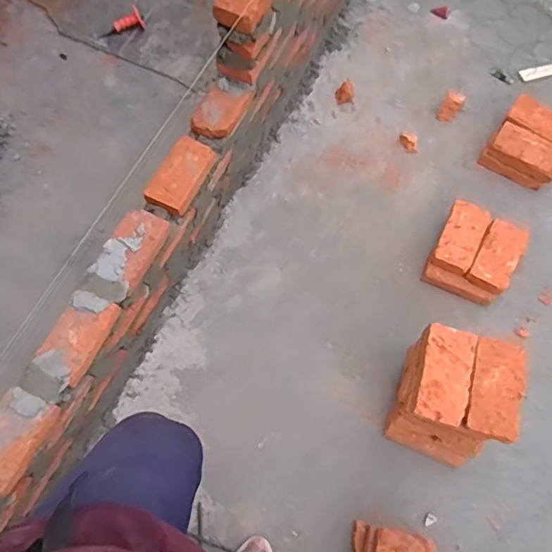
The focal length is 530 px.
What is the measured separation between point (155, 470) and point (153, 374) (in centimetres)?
74.2

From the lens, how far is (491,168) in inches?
62.77

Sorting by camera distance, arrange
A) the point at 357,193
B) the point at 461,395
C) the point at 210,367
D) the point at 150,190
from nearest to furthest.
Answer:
1. the point at 461,395
2. the point at 150,190
3. the point at 210,367
4. the point at 357,193

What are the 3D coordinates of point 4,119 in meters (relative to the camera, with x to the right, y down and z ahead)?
(-0.860, -0.496, 1.685)

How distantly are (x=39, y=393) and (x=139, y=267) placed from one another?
0.339 meters

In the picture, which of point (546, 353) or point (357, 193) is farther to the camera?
point (357, 193)

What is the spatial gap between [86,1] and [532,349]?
72.61 inches

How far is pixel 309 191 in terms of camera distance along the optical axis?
63.87 inches

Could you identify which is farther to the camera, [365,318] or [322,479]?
[365,318]

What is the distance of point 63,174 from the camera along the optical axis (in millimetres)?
1623

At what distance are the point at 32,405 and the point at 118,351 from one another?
0.247 meters

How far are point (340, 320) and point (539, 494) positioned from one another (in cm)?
65.5

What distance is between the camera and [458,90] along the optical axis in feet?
5.573

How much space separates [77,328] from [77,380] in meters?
0.115

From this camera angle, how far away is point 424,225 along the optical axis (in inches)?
61.25

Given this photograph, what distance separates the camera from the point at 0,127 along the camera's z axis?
166.3 cm

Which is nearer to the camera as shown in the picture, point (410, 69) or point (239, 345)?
point (239, 345)

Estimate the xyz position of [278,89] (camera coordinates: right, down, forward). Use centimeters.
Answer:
(0.7, -56.3, 160.8)

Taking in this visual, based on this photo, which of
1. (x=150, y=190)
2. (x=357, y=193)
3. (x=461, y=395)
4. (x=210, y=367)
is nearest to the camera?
(x=461, y=395)

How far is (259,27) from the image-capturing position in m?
1.257

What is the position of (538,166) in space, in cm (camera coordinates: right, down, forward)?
(76.2, -31.7, 154.2)

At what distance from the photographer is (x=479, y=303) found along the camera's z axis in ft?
4.708

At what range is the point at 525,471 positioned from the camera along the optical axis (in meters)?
1.339
